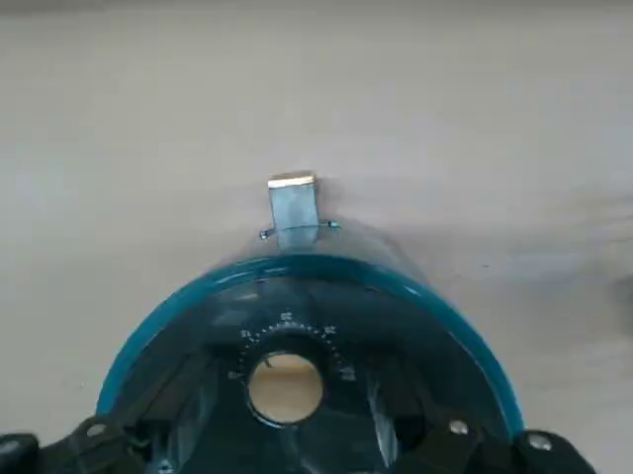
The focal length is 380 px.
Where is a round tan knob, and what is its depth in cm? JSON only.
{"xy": [284, 387], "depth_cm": 15.3}
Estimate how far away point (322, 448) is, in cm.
17.5
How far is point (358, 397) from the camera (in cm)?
17.1
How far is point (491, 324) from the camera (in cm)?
43.0
